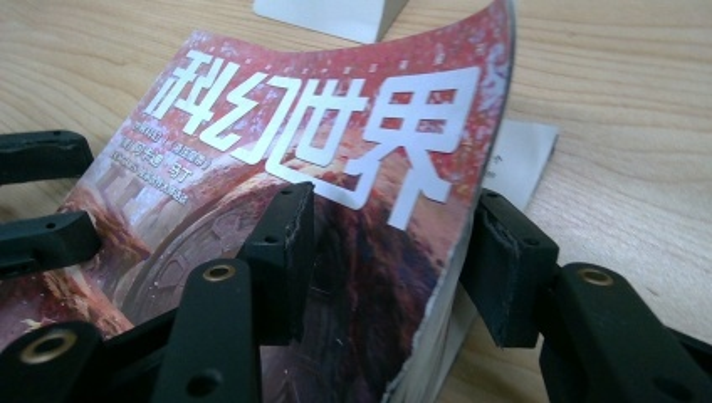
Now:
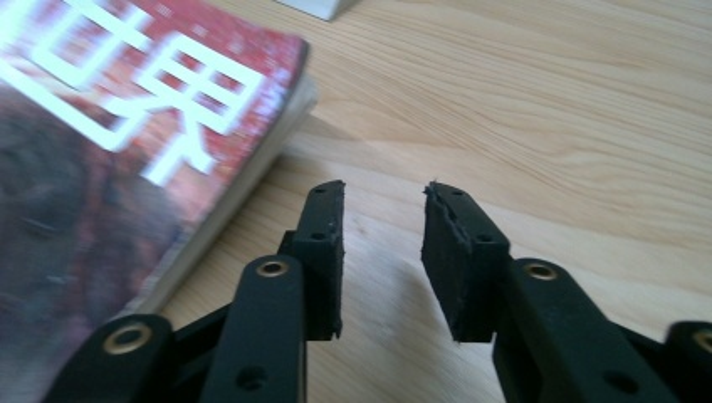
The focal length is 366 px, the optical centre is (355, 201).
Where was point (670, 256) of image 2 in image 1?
out of view
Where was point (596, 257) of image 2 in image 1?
out of view
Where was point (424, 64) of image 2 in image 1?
hidden
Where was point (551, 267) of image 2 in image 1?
on the gripper
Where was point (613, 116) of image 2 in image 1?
out of view
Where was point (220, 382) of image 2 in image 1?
on the gripper
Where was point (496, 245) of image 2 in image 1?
on the gripper
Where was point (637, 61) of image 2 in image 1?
out of view
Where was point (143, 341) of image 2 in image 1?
on the gripper
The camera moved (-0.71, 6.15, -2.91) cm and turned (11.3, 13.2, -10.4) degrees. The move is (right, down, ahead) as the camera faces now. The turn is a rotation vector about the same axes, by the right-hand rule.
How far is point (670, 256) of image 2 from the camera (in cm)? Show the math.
Same point in image 1: out of view, so can't triangulate
Estimated depth ≈ 12.1 cm
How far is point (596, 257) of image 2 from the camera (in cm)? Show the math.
Same point in image 1: out of view, so can't triangulate
Estimated depth ≈ 12.1 cm
